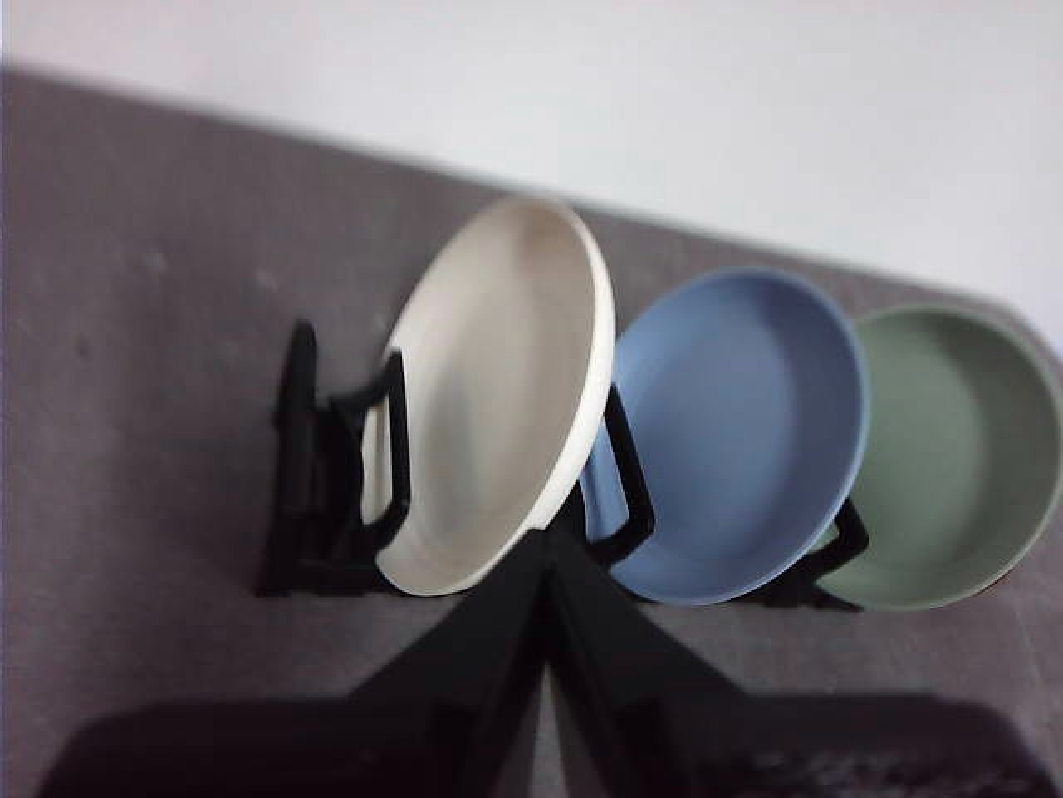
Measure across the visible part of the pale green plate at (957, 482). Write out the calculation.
Physical size ≈ 18.0 cm
Edges: (927, 608), (972, 315)
Size in pixels = √((972 - 927)² + (608 - 315)²) = 296 px
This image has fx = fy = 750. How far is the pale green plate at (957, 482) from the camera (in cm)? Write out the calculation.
Distance = focal length · physical size / size in pixels = 750 · 18.0 / 296 = 45.6 cm
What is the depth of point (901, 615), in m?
0.554
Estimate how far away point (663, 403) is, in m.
0.489
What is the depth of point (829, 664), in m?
0.498
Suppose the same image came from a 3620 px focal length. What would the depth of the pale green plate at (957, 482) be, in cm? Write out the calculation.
Distance = focal length · physical size / size in pixels = 3620 · 18.0 / 296 = 220.1 cm
